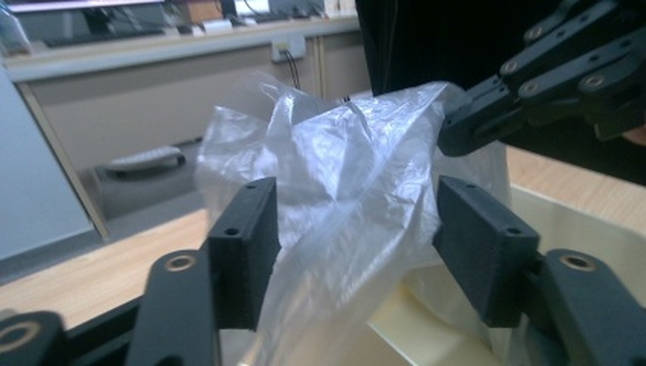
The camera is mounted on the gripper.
Question: Pick the nearer of the point at (185, 279) and the point at (38, 151).
[A] the point at (185, 279)
[B] the point at (38, 151)
Answer: A

Question: how far between the point at (582, 174) and the point at (387, 83)
[A] 432.1 centimeters
[B] 217.6 centimeters
[C] 109.5 centimeters
[D] 858.4 centimeters
Answer: C

Question: What's the distance from my viewpoint to the point at (387, 83)?
[A] 82.0 centimeters
[B] 150.2 centimeters
[C] 44.7 centimeters
Answer: B

